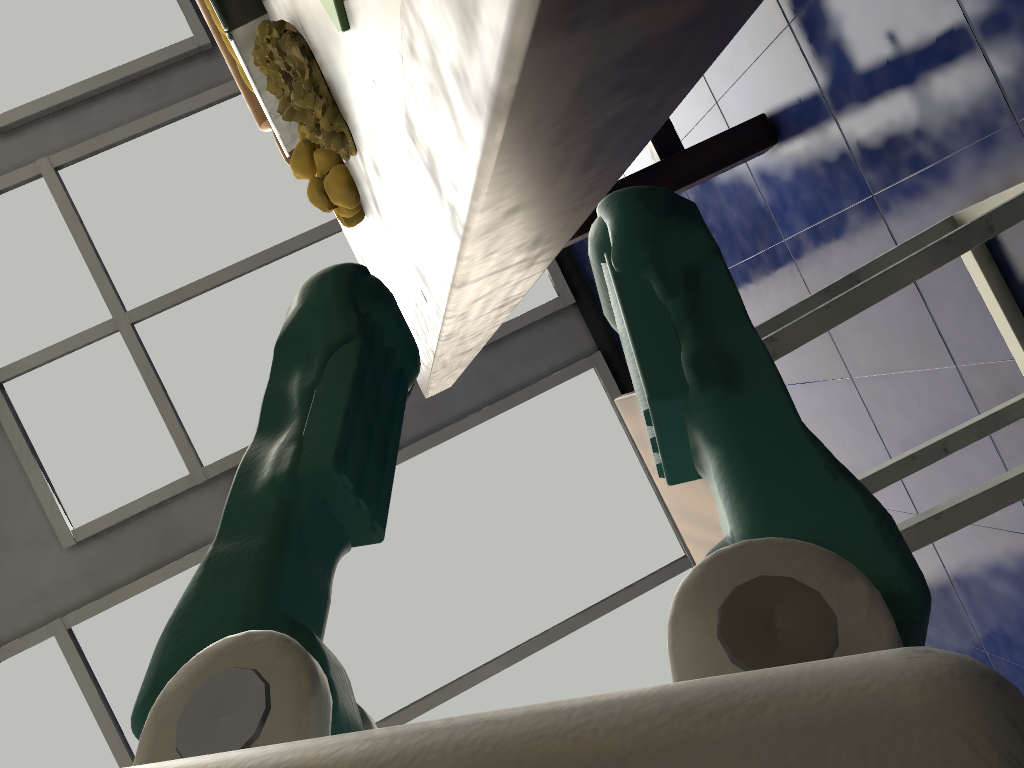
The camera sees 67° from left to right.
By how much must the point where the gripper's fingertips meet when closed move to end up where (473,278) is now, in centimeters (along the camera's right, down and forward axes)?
(-1.2, -2.5, 17.1)

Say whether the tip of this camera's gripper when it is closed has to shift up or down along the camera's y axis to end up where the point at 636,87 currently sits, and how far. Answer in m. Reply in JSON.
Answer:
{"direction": "up", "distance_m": 0.044}

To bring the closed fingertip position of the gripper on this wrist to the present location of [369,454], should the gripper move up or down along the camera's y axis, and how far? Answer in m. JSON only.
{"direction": "down", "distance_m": 0.024}

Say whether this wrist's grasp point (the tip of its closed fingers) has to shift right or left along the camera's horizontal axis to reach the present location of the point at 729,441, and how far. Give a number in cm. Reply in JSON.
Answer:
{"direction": "right", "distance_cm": 2.5}

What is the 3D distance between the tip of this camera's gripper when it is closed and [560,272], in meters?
2.79

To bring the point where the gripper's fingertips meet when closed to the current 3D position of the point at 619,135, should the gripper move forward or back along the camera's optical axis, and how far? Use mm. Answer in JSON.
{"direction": "forward", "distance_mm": 63}

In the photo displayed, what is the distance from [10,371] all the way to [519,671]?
6.717ft

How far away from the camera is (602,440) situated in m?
2.90

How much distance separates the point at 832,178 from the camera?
130.1 centimetres

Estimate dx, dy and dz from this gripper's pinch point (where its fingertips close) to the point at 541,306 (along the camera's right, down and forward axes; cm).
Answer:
(11.1, -27.1, 274.8)

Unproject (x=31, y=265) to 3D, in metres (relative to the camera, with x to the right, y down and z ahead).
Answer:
(-1.664, -0.410, 2.698)

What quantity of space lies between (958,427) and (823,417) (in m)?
0.67

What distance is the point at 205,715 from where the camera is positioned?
0.236ft

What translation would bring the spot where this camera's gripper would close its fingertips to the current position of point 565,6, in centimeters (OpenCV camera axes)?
(0.9, -3.5, -2.0)

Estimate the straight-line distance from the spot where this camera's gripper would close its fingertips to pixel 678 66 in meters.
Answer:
0.07

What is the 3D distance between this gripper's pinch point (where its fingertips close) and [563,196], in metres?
0.11

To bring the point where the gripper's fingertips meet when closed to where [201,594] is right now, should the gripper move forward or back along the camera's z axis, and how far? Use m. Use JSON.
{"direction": "back", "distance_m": 0.037}

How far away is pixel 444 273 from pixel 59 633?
289.2cm

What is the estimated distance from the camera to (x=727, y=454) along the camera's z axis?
0.08 meters

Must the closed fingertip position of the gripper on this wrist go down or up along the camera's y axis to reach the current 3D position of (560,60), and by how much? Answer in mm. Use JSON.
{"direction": "up", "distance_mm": 35}
